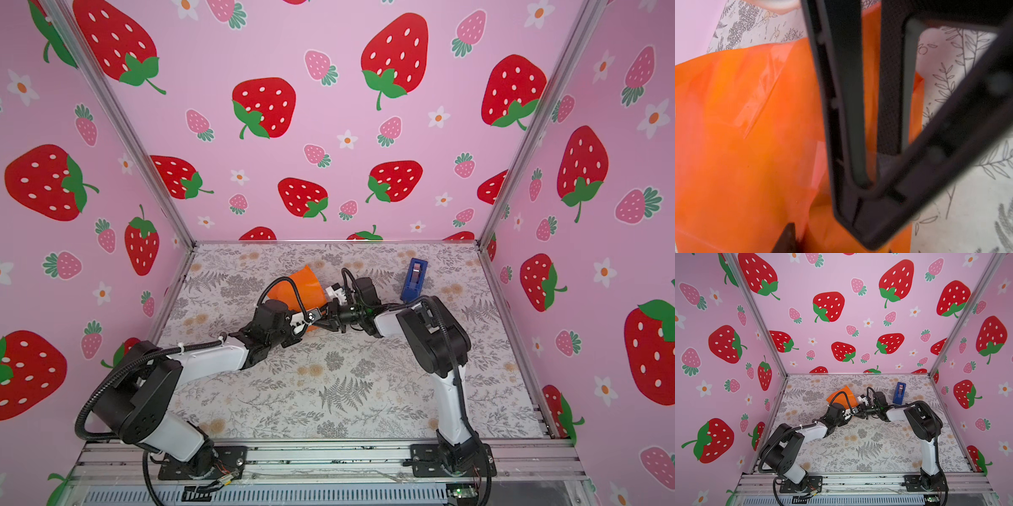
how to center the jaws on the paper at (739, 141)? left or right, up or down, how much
2.1 inches to the left / 0.7 inches up

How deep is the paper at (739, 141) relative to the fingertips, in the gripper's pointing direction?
1.5 inches

